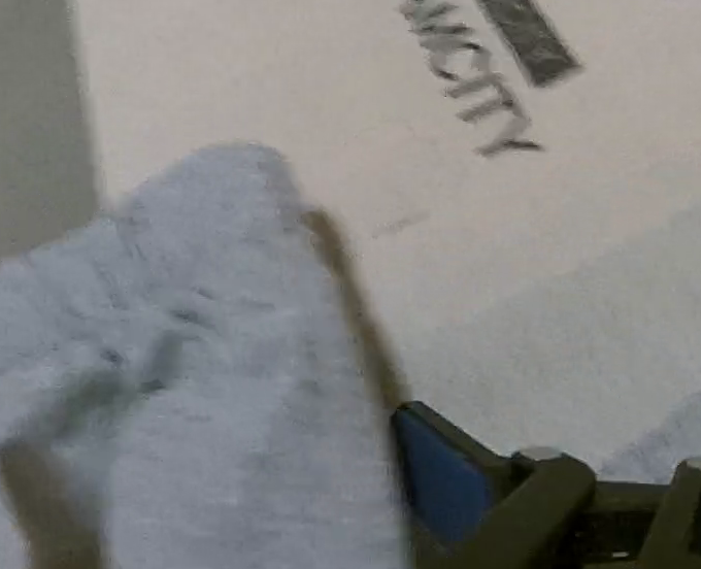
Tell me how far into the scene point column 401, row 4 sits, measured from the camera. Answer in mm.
The distance from the camera to point column 401, row 4 is 205 millimeters.
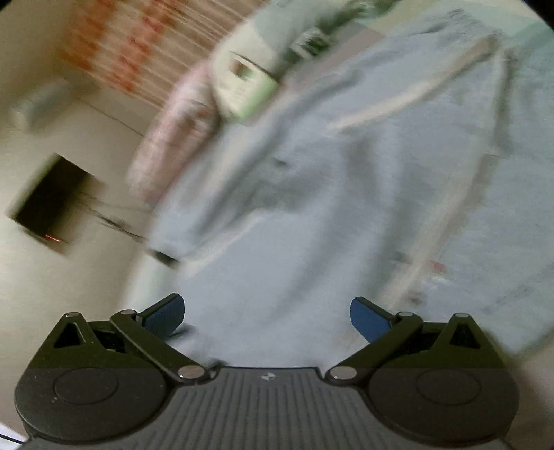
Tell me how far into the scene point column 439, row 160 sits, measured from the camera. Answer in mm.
The distance from the camera to point column 439, row 160 is 164 millimeters.
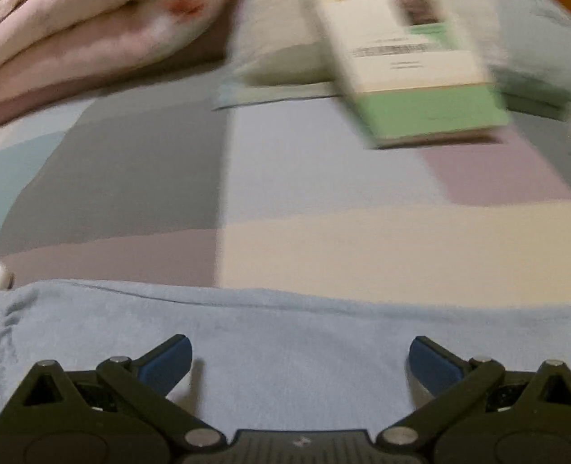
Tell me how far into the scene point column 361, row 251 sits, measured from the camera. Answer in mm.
The distance from the camera to point column 361, row 251 is 208 millimeters.
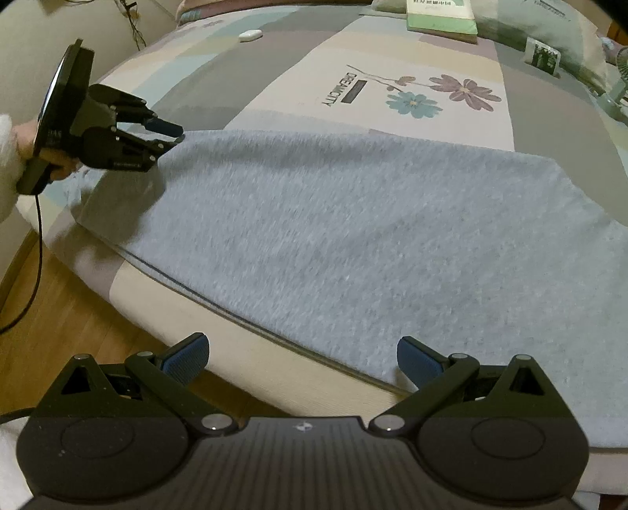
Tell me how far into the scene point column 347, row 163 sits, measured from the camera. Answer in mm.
The distance from the camera to point column 347, row 163 is 261 millimeters.
